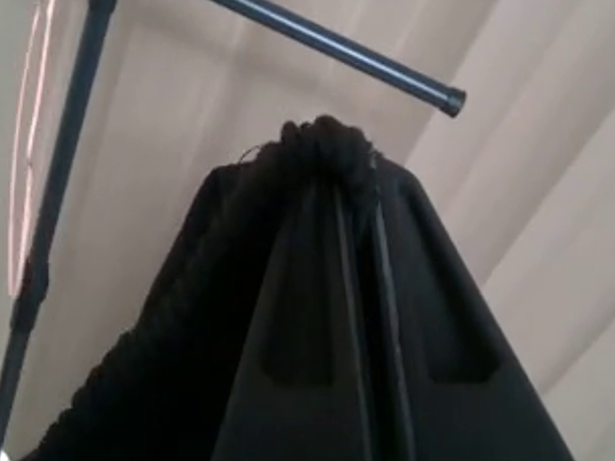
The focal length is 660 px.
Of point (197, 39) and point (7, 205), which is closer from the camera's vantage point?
point (197, 39)

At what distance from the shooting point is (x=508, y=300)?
953mm

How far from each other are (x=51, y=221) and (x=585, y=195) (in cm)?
63.7

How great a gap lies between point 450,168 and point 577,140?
157 millimetres

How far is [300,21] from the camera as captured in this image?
523 millimetres

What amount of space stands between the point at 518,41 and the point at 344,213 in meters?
0.71

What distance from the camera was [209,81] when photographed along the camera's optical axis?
0.85 metres

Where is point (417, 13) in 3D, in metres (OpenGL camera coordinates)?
(0.129, 0.254, -0.760)

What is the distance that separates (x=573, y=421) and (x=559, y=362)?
0.435ft

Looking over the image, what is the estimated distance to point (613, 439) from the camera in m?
1.08

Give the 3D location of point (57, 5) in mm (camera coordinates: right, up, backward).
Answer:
(-308, 280, -805)

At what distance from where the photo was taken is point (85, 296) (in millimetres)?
1068

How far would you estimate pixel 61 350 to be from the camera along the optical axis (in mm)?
1145

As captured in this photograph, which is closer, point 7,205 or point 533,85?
point 533,85

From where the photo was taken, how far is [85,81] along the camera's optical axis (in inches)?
22.43

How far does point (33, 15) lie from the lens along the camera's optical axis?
0.81 metres

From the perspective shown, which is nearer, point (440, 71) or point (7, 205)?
point (440, 71)

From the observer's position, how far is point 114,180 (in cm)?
93.7

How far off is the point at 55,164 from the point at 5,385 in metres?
0.32

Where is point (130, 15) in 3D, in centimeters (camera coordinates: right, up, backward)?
(-21.4, 26.3, -79.4)

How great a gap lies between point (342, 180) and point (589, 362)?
0.99 metres
